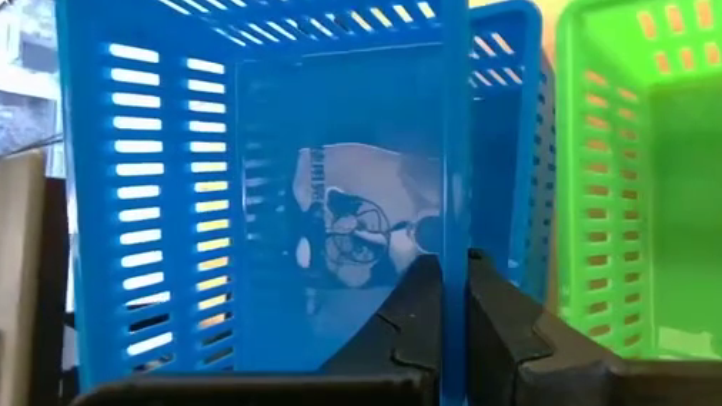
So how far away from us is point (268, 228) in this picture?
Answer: 19.6 centimetres
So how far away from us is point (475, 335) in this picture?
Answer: 7.8 centimetres
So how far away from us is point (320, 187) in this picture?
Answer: 18.6 centimetres
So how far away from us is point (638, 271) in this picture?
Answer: 15.5 centimetres
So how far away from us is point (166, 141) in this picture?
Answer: 18.9 centimetres
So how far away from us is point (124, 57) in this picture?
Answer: 17.8 centimetres
